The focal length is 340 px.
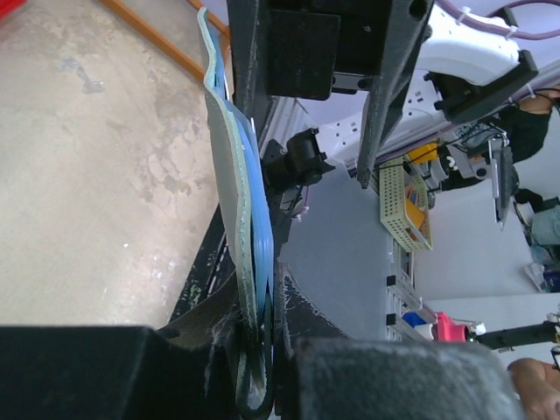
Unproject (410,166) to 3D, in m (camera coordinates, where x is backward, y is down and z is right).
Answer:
(-1.187, -0.162, 0.442)

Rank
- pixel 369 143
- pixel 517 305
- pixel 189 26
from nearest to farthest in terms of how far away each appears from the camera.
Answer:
1. pixel 369 143
2. pixel 189 26
3. pixel 517 305

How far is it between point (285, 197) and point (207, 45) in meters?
0.562

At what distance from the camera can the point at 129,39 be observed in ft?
1.786

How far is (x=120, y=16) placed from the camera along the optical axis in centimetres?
54.0

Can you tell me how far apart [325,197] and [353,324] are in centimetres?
30.4

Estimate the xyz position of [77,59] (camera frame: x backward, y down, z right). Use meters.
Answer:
(-0.466, -0.213, -0.287)

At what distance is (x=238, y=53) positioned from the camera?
158mm

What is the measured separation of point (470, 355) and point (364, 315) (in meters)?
0.822

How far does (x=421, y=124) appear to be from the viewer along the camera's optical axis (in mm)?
524

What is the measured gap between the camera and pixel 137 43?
55.6 cm

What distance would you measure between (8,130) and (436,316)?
1.125 metres

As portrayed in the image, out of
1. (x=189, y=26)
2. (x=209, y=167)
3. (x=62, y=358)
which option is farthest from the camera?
(x=189, y=26)

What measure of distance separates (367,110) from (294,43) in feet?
0.205

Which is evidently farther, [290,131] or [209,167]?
[290,131]

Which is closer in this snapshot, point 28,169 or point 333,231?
point 28,169

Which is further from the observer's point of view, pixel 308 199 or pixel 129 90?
pixel 308 199

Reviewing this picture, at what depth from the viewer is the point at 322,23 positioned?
176 mm

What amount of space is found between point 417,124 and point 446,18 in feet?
0.660

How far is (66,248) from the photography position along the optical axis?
0.384 m

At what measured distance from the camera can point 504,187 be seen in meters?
0.712

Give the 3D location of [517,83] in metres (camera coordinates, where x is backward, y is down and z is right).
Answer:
(-0.409, -0.157, 0.283)

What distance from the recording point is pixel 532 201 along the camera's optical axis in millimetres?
3072
